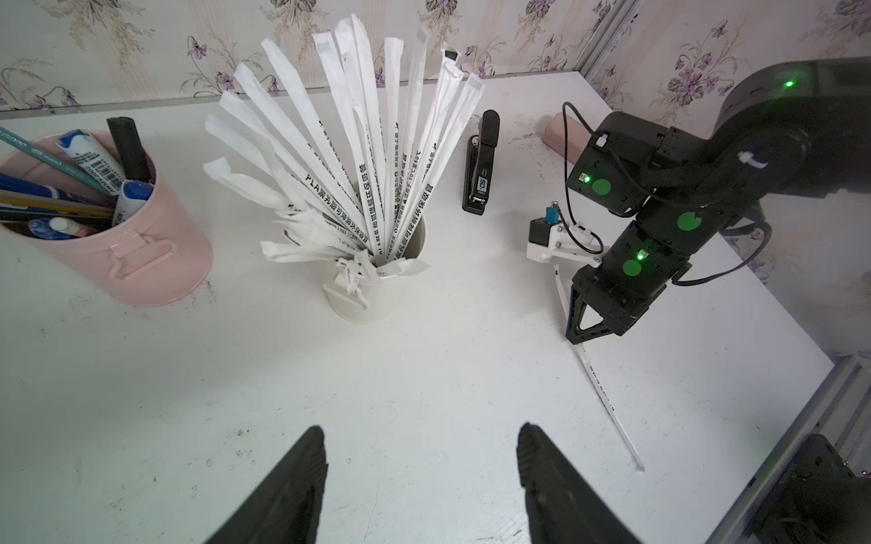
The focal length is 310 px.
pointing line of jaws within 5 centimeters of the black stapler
no
